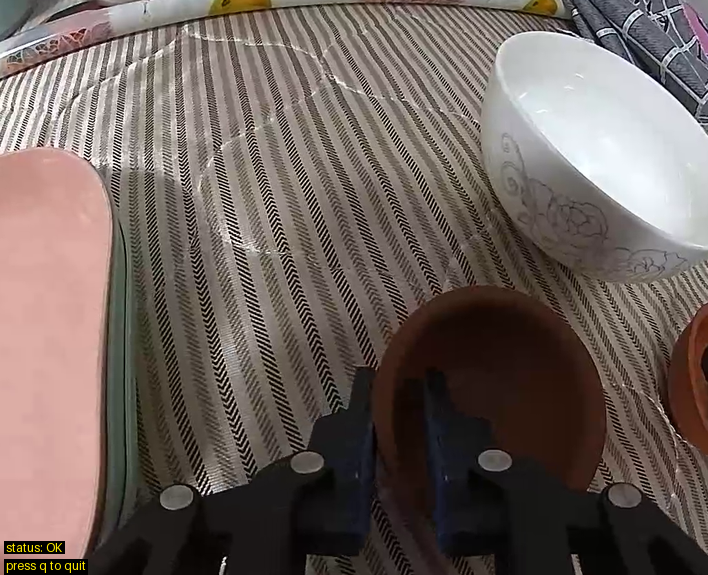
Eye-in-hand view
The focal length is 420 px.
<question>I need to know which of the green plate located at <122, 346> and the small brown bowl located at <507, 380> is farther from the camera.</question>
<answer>The small brown bowl</answer>
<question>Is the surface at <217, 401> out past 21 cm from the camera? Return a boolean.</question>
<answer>False</answer>
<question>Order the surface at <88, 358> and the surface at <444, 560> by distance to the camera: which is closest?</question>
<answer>The surface at <88, 358></answer>
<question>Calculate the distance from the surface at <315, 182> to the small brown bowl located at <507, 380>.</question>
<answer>10.5 cm</answer>
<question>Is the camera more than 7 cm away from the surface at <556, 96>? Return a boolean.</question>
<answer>True</answer>
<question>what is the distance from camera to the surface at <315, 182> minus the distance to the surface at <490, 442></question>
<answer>8.5 cm</answer>
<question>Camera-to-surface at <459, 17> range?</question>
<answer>26.3 cm</answer>
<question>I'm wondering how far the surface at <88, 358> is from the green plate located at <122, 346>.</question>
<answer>1.0 cm</answer>
